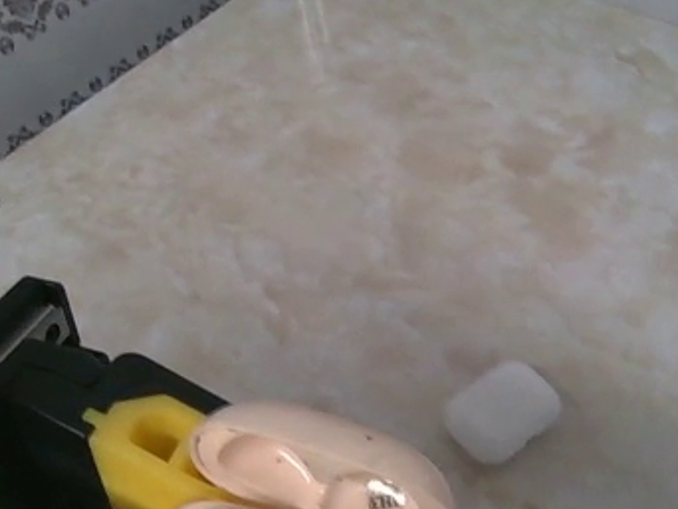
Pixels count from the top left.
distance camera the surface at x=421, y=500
The camera is 5.4 in from the surface at x=421, y=500.
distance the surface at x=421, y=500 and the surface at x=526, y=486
About 11.2 in, straight-line.
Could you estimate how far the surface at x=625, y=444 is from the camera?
I'd say 16.0 in.
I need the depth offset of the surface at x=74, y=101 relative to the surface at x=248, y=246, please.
I'd say 8.5 in.
